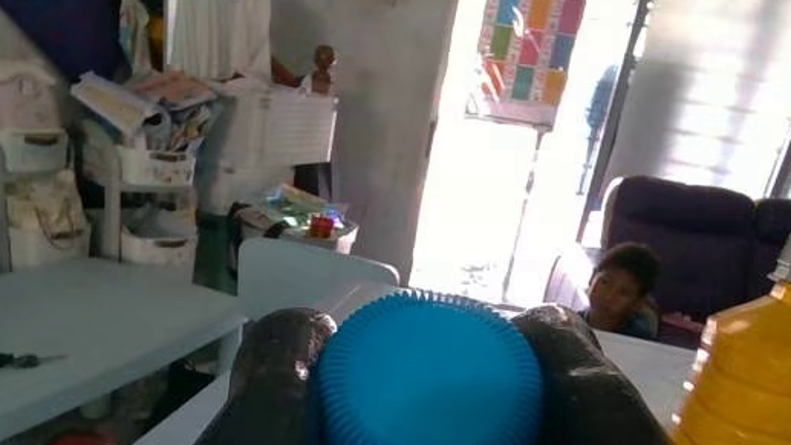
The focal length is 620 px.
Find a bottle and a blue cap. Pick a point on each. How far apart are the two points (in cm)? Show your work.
Bottle: pixel (767, 419), depth ~ 23.0 cm
Blue cap: pixel (430, 381), depth ~ 7.7 cm
Difference in the image plane ~ 14.6 cm
Depth difference = 23.0 - 7.7 = 15.3 cm
Straight-line distance = sqrt(difference in the image plane**2 + depth difference**2) = sqrt(14.6**2 + 15.3**2) = 21.1 cm
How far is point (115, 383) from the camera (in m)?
1.012
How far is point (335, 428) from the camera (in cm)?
7.6
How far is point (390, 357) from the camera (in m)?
0.079
